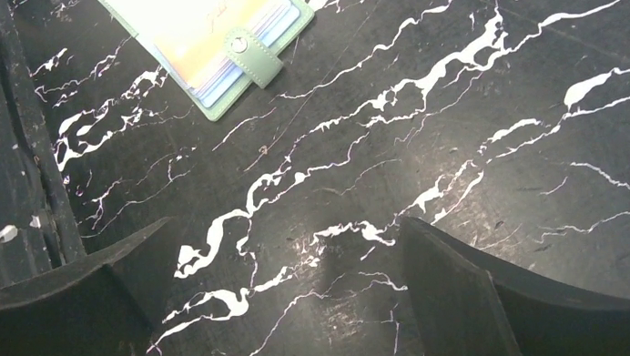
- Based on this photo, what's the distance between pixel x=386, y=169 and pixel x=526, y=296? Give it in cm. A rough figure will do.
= 17
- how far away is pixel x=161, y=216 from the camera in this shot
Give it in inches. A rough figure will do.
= 11
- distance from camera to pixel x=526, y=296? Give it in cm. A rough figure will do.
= 7
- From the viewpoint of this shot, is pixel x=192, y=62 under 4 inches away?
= no
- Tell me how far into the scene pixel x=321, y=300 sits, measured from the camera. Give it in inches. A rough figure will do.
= 9
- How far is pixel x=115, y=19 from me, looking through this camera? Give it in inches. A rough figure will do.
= 13
